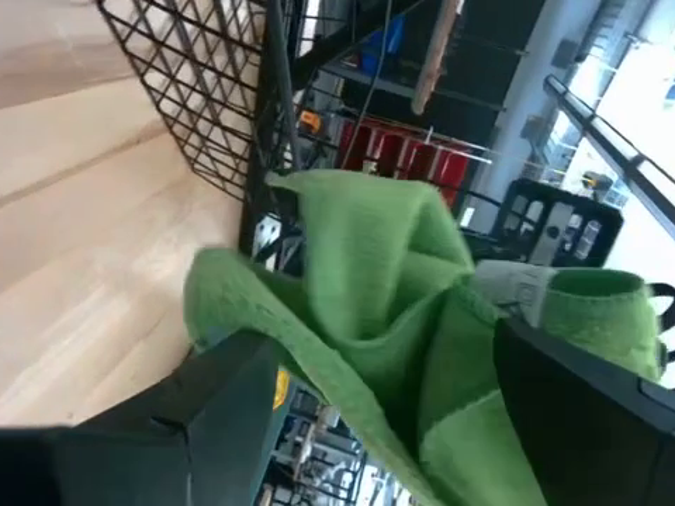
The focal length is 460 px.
depth reading for the surface at (574, 471): 7.3 centimeters.
sensor-to-surface at (466, 115) distance: 417.0 centimeters.
the surface at (494, 335) z distance from camera: 10.3 centimeters.
